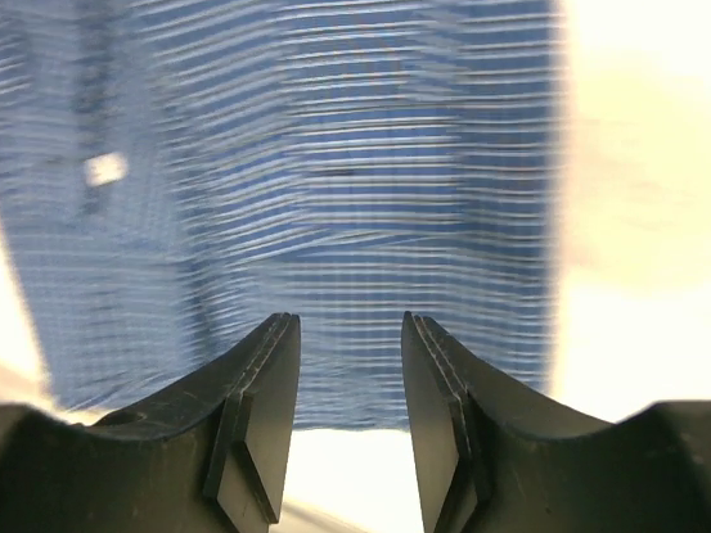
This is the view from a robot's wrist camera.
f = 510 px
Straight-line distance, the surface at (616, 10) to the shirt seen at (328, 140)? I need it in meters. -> 0.113
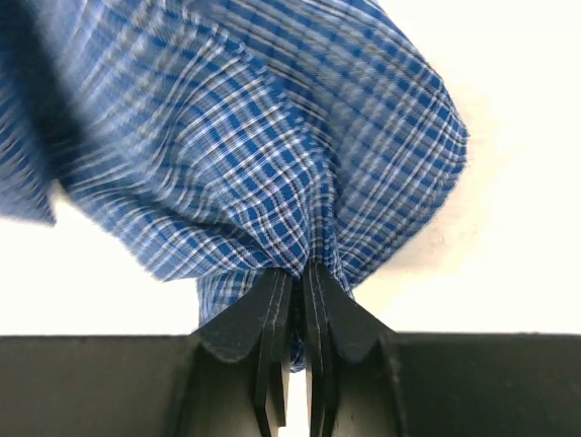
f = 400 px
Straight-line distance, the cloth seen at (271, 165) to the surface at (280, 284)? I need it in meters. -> 0.042
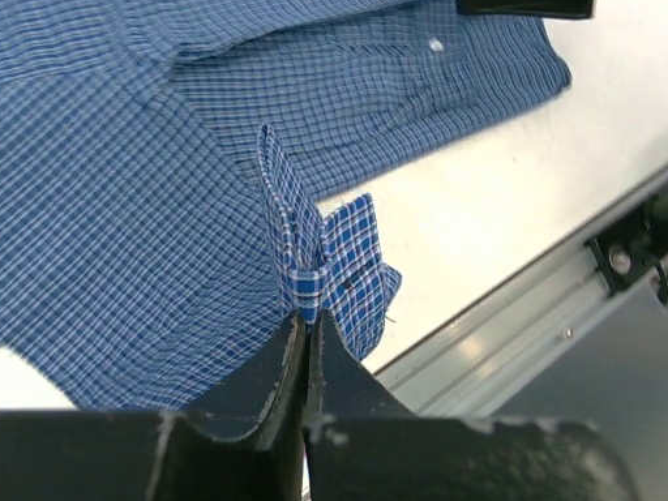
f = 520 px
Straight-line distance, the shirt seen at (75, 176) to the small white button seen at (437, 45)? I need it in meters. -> 0.328
